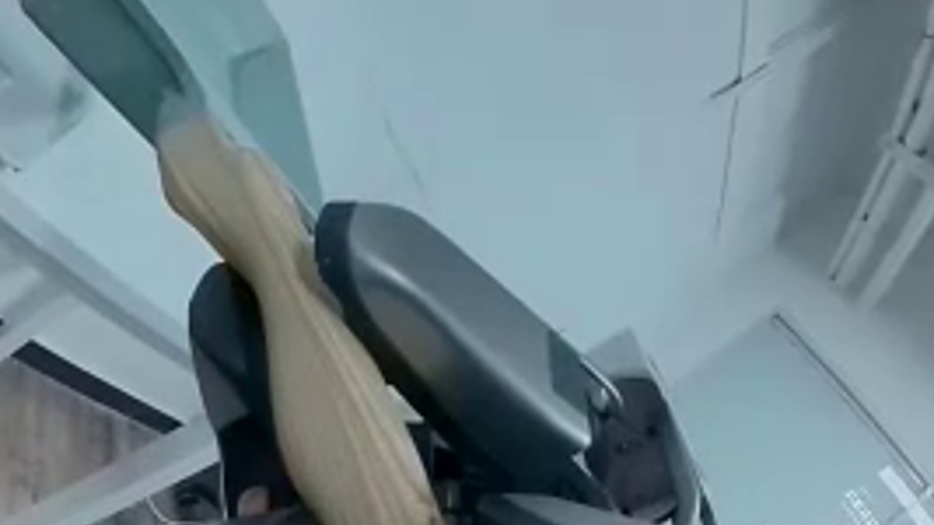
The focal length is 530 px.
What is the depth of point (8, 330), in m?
1.083
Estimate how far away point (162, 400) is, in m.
1.514
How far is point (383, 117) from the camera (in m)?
1.161
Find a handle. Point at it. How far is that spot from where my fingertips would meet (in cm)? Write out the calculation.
Where the fingertips would meet: pixel (426, 496), depth ≈ 11.0 cm
Handle: pixel (334, 446), depth ≈ 9.7 cm
Ahead = object depth − fingertip depth = 9.7 − 11.0 = -1.3 cm
Right of the fingertips ≈ -1.9 cm
Down from the fingertips ≈ -1.7 cm
Distance = √(ahead² + right² + down²) = √((-1.3)² + (-1.9)² + (-1.7)²) = 2.9 cm
